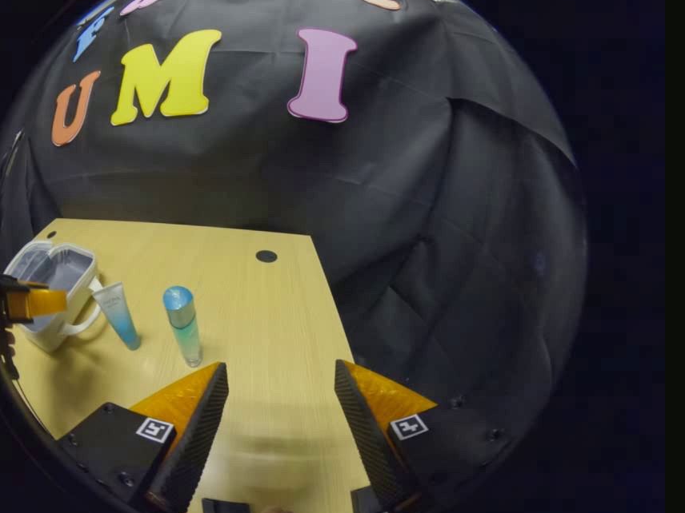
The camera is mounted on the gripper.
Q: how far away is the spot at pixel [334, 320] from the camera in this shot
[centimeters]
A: About 53.4 cm.
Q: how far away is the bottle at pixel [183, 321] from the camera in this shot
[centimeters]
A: About 25.1 cm.
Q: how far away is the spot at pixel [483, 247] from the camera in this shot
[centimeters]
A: About 69.1 cm.
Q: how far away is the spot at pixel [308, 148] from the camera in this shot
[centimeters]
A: About 66.6 cm.
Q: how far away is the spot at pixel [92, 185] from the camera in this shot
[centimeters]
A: About 52.9 cm.
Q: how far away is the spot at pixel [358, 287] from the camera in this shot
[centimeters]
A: About 99.2 cm.
